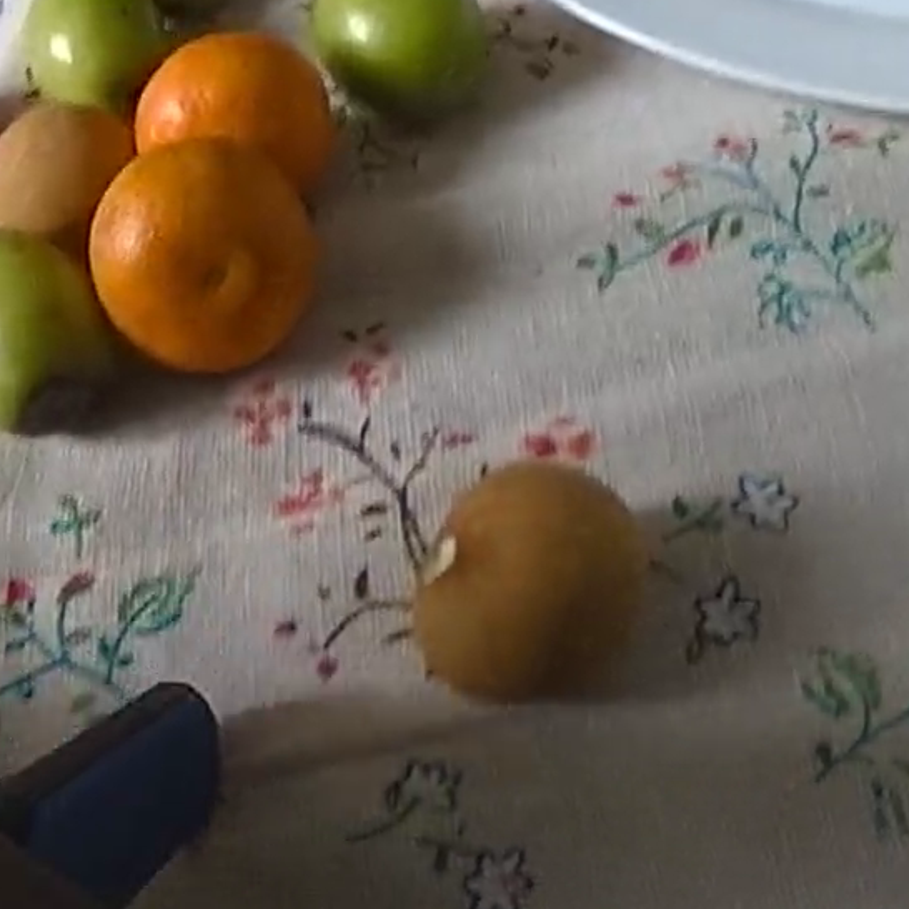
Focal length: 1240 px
1. In the wrist camera image, does the brown round fruit located at (531,581) need to be moved right or left to be at the largest green fruit located at (19,327)?
A: left
B: right
A: left
2. When the brown round fruit located at (531,581) is moved to the largest green fruit located at (19,327), is the motion up or down in the image?
A: up
B: down
A: up
3. is the brown round fruit located at (531,581) less than 0.061 m across
A: No
B: Yes
B: Yes
